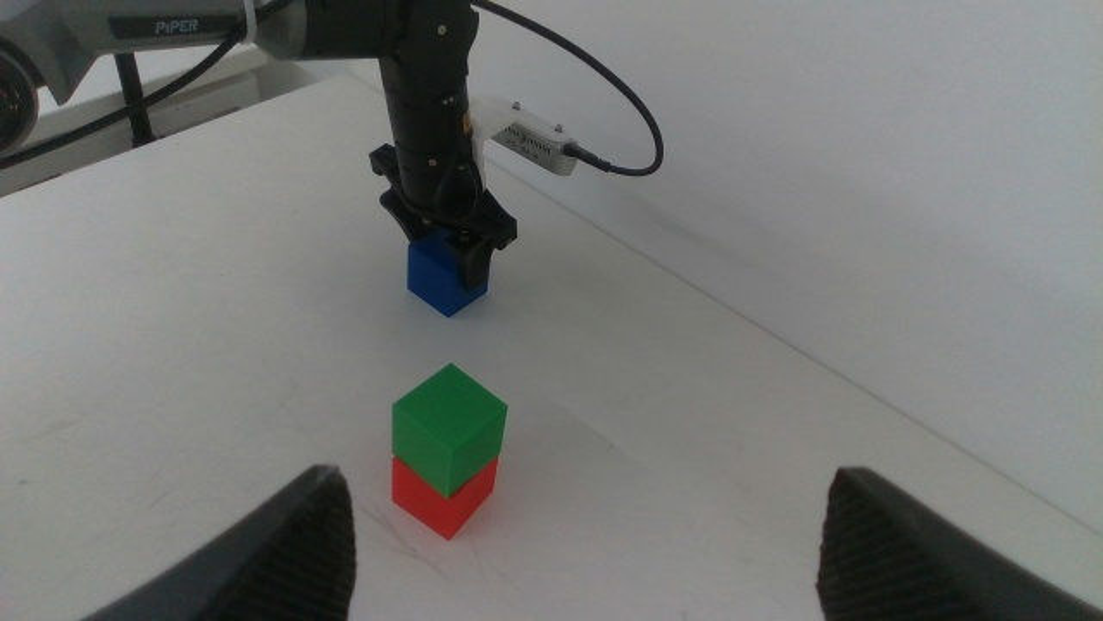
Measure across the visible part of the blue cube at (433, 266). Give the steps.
True size ≈ 6.6 cm
Edge pixels: (415, 242), (462, 305)
Apparent size = √((462 − 415)² + (305 − 242)²) = 79 px
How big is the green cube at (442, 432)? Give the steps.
True size ≈ 6.8 cm
Edge pixels: (411, 468), (482, 389)
Apparent size = √((482 − 411)² + (468 − 389)²) = 106 px
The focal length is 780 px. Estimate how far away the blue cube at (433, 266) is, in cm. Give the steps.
Depth = focal length × true size ÷ apparent size = 780 × 6.6 ÷ 79 = 65.2 cm
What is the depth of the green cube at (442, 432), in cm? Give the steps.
Depth = focal length × true size ÷ apparent size = 780 × 6.8 ÷ 106 = 50.0 cm
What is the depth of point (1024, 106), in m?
0.497
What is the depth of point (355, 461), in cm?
55.3
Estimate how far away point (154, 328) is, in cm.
60.8
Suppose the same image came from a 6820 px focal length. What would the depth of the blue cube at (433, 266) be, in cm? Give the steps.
Depth = focal length × true size ÷ apparent size = 6820 × 6.6 ÷ 79 = 569.8 cm
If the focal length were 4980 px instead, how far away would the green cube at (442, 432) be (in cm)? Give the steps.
Depth = focal length × true size ÷ apparent size = 4980 × 6.8 ÷ 106 = 319.5 cm
